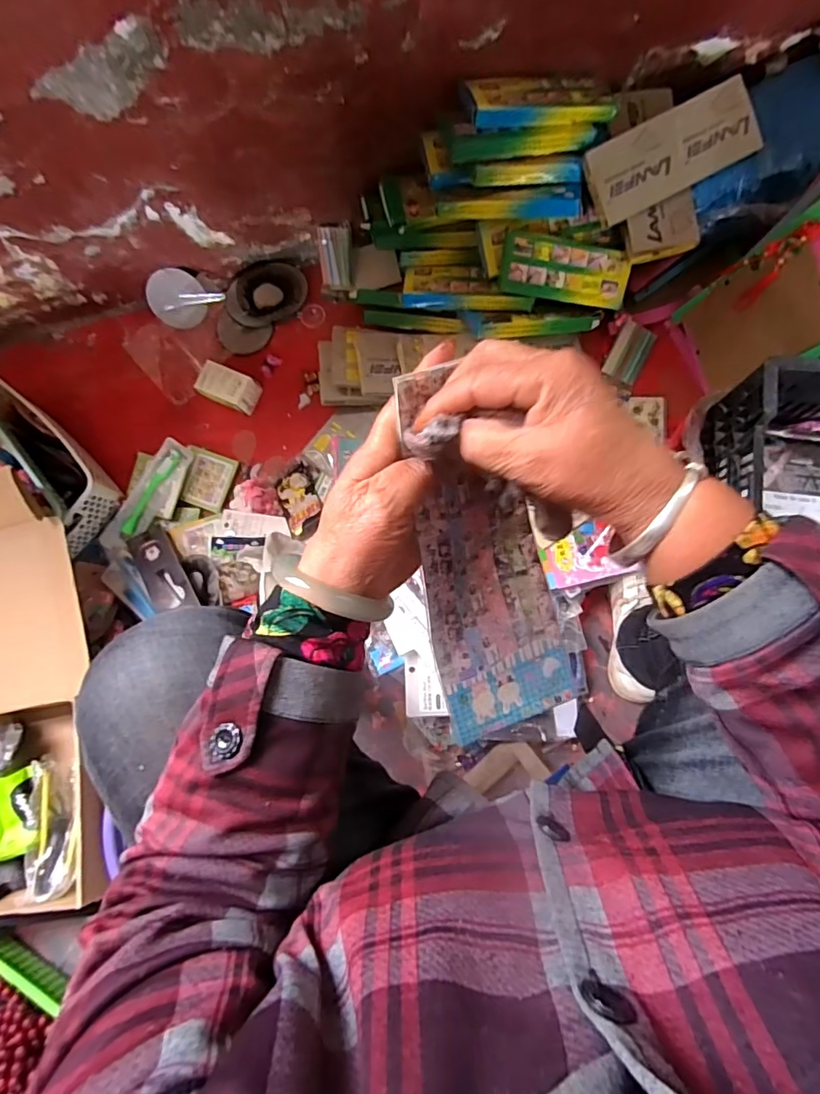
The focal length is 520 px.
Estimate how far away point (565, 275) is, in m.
0.695
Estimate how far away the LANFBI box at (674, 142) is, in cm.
65.1
